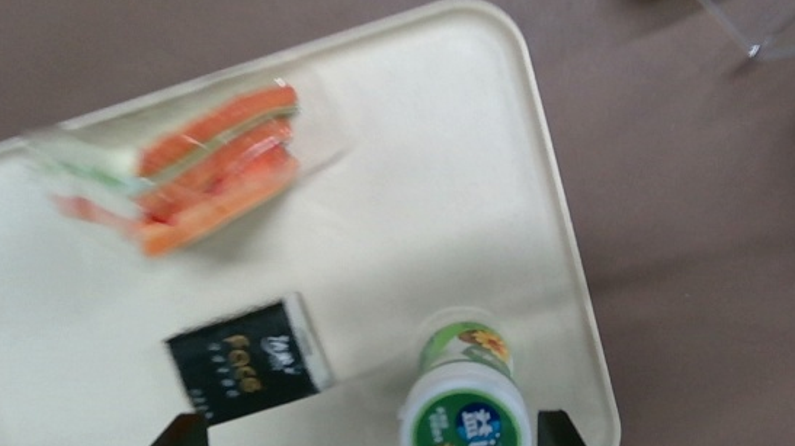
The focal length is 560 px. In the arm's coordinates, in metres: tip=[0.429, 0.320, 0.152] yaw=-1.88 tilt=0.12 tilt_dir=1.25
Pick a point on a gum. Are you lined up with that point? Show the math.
Gum: at (465, 427)
Where the gripper would land: (430, 285)
Gap right in the image ≈ 0.021 m
Gap up in the image ≈ -0.039 m
Image right, in the arm's axes = (cos(yaw), sin(yaw)) = (cos(-1.88), sin(-1.88)) = (-0.304, -0.953)
Image up, in the arm's axes = (-sin(yaw), cos(yaw)) = (0.953, -0.304)
Move = gap right × image right + gap up × image up = 0.021 × (-0.304, -0.953) + (-0.039) × (0.953, -0.304) = (-0.044, -0.008) m
Target = tip + move = (0.429, 0.320) + (-0.044, -0.008) = (0.385, 0.312) m
Length of the move = √((-0.044)² + (-0.008)²) = 0.045 m
Lined up (within 0.02 m)? 0.045 ≥ 0.02, so no
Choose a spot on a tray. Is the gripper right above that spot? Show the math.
Tray: at (422, 151)
Where the gripper would land: (430, 285)
Gap right in the image ≈ -0.004 m
Gap up in the image ≈ 0.073 m
Image right, in the arm's axes = (cos(yaw), sin(yaw)) = (cos(-1.88), sin(-1.88)) = (-0.304, -0.953)
Image up, in the arm's axes = (-sin(yaw), cos(yaw)) = (0.953, -0.304)
Move = gap right × image right + gap up × image up = -0.004 × (-0.304, -0.953) + 0.073 × (0.953, -0.304) = (0.071, -0.018) m
Target = tip + move = (0.429, 0.320) + (0.071, -0.018) = (0.500, 0.302) m
Length of the move = √(0.071² + (-0.018)²) = 0.073 m
Lined up (within 0.02 m)? 0.073 ≥ 0.02, so no
